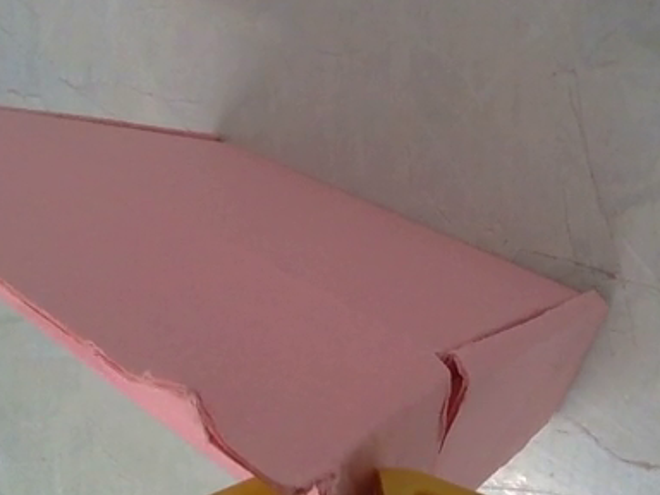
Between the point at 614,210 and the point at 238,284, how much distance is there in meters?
0.117

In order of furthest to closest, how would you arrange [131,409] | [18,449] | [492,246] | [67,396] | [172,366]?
[18,449]
[67,396]
[131,409]
[492,246]
[172,366]

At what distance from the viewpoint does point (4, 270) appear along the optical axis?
10.7cm

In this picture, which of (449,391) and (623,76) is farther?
(623,76)

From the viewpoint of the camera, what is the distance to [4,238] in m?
0.117

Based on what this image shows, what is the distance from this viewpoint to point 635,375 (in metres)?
0.187

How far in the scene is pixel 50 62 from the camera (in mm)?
311

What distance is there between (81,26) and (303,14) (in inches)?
4.70

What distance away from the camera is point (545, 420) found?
7.39 inches

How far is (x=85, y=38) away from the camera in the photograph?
0.297 m

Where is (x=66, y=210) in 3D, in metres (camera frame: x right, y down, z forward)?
(-0.052, -0.007, 0.133)

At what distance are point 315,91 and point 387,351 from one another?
14.3 centimetres

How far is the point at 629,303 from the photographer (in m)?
0.186

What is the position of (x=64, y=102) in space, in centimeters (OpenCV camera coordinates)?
(-12.2, -6.7, 30.8)

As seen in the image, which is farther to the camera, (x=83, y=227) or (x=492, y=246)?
(x=492, y=246)

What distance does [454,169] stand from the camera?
0.691ft

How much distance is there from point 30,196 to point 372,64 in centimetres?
12.5

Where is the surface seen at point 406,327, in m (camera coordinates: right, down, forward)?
(0.014, 0.015, 0.125)

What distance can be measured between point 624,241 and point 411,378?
0.109m

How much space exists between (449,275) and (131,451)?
20.0cm

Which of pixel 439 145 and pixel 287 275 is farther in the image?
pixel 439 145

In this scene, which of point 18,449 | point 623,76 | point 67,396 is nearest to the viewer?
point 623,76

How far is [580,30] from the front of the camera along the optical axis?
0.615 feet
